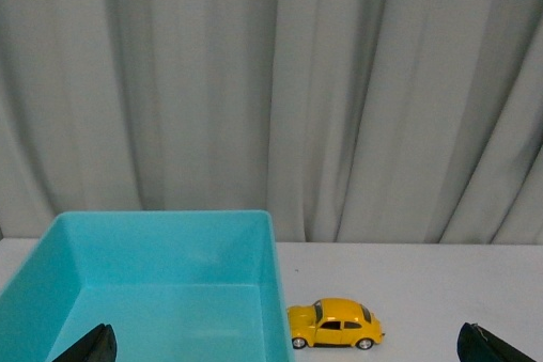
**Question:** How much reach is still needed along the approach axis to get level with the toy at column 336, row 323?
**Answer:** 0.250 metres.

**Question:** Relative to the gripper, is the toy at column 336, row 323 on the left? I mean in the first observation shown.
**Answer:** No.

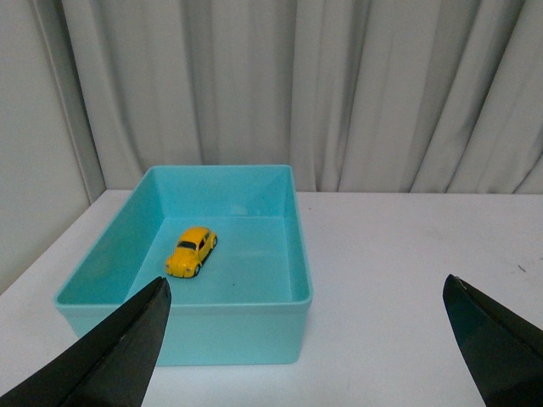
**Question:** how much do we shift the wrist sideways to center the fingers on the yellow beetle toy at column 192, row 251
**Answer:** Left by 0.115 metres.

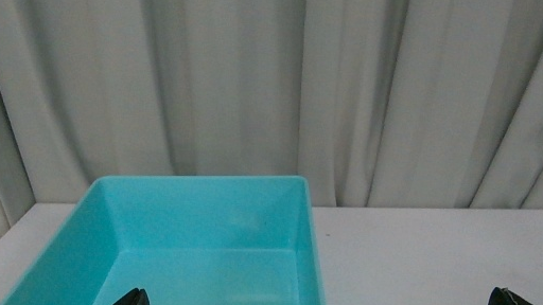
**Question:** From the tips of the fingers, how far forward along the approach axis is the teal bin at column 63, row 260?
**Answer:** 0.238 metres.

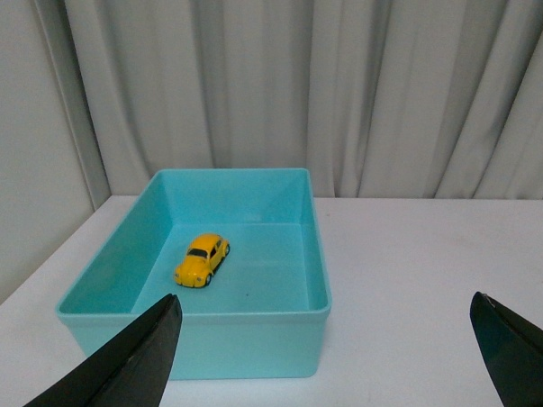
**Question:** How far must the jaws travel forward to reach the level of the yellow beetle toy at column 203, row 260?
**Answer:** 0.298 metres.

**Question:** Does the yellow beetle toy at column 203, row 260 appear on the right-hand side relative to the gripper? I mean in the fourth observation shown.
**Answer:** No.

